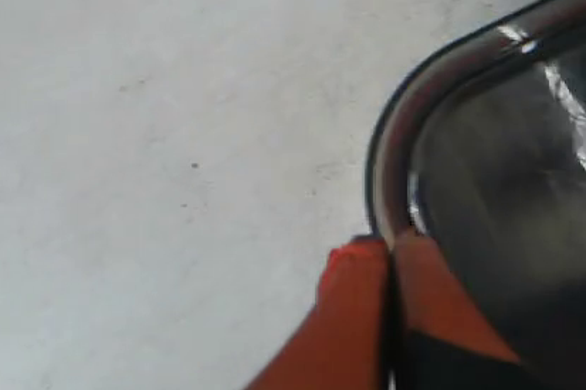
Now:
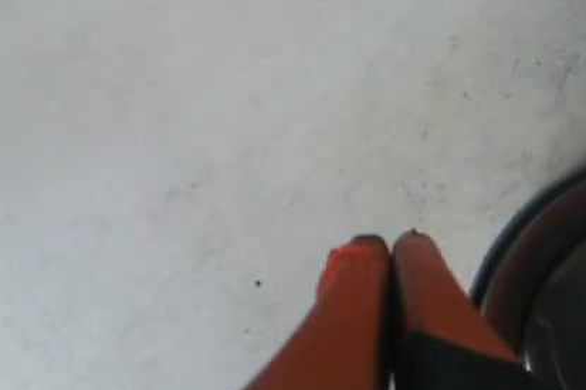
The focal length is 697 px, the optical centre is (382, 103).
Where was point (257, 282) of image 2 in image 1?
[194, 165]
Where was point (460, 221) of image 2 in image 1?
[366, 118]
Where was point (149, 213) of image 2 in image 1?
[98, 103]
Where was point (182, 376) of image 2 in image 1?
[124, 243]
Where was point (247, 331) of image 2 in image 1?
[183, 205]
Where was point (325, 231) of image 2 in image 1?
[254, 122]
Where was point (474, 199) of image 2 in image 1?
[378, 100]
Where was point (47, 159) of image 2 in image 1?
[4, 52]
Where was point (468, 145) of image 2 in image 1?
[375, 56]
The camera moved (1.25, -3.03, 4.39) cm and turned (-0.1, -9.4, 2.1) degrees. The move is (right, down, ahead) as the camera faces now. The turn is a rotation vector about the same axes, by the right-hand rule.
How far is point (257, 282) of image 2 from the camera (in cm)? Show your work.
Match in image 1: (194, 165)
Lens distortion: small
Corrected for the turn = (194, 165) rotated by (0.1, 9.4, -2.1) degrees = (315, 167)
Parallax in y = 167 - 282 = -115 px
Pixels from centre = 167 - 103 = 64 px
Depth = (focal length × move down - pixels from centre × move ahead) / parallax = (697 × (-3.03) - 64 × 4.39) / (-115) = (-2111.91 - 280.96) / (-115) = -2392.87 / (-115) = 20.8 cm
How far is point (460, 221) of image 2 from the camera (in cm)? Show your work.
Match in image 1: (366, 118)
Lens distortion: small
Corrected for the turn = (366, 118) rotated by (0.1, 9.4, -2.1) degrees = (482, 115)
Parallax in y = 115 - 221 = -106 px
Pixels from centre = 115 - 103 = 12 px
Depth = (focal length × move down - pixels from centre × move ahead) / parallax = (697 × (-3.03) - 12 × 4.39) / (-106) = (-2111.91 - 52.68) / (-106) = -2164.59 / (-106) = 20.4 cm
